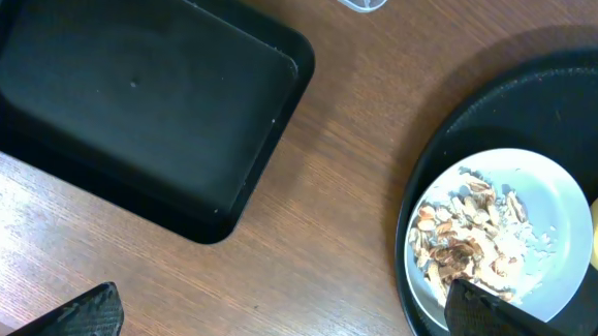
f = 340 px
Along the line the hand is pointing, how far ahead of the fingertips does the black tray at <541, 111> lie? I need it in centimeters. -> Approx. 25.2 centimeters.
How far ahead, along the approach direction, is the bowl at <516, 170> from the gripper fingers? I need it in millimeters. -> The bowl at <516, 170> is 224 millimeters ahead.
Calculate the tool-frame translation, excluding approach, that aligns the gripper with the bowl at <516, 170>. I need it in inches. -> The gripper should go 8.8 inches right and 2.4 inches down.
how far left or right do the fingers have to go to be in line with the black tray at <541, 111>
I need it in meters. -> It's 0.250 meters right.
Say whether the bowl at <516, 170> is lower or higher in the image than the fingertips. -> The bowl at <516, 170> is higher in the image.
